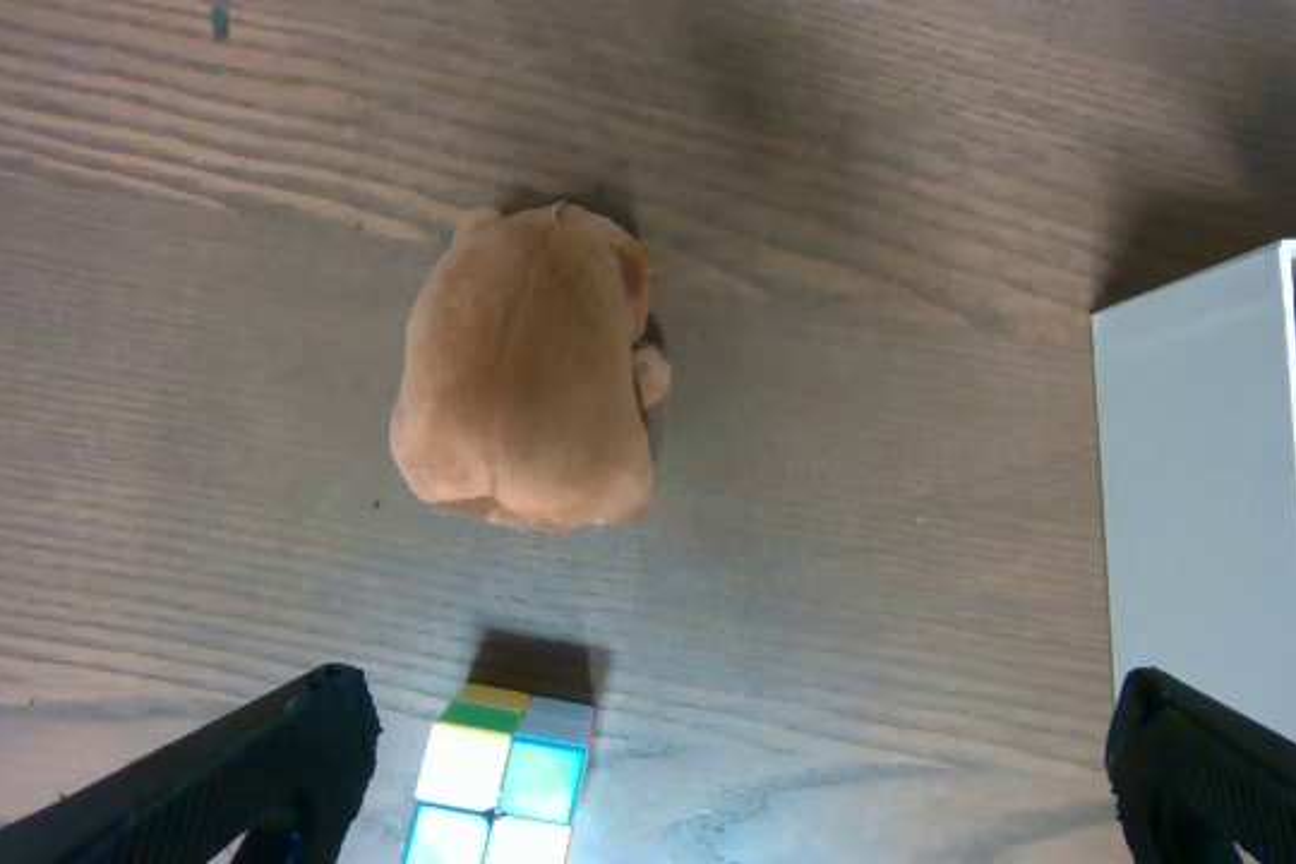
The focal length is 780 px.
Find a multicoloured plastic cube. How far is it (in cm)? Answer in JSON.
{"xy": [502, 769], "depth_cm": 25.2}
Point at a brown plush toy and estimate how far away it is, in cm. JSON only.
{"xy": [519, 442], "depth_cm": 22.8}
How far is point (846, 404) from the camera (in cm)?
32.3
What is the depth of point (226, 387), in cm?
29.3
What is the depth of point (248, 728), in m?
0.076
